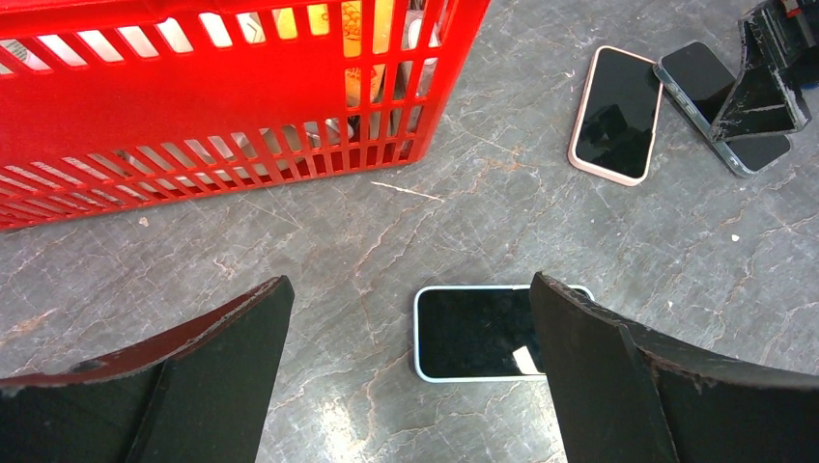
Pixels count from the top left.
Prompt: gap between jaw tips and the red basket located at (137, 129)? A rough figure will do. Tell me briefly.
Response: Roughly 21 centimetres.

